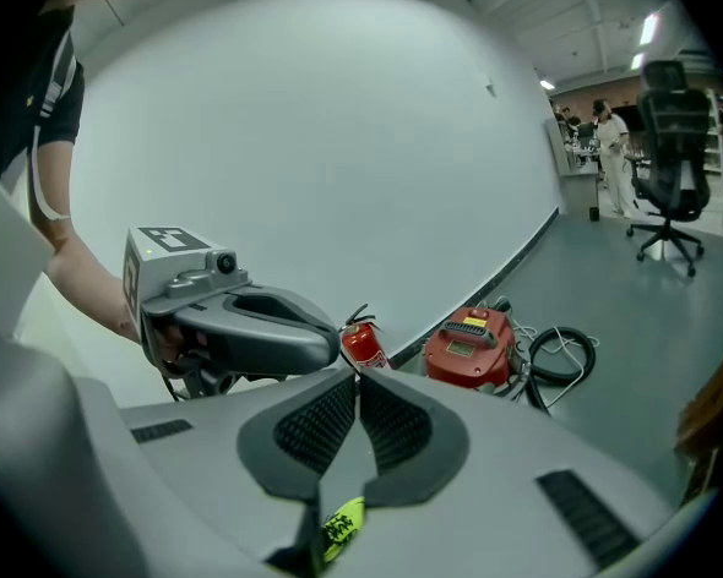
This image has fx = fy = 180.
lens-to-point [462, 202] distance ... 83 centimetres
vacuum cleaner pixel ... [468, 347]
point [313, 352] compared to point [466, 206], nearer ... Point [313, 352]
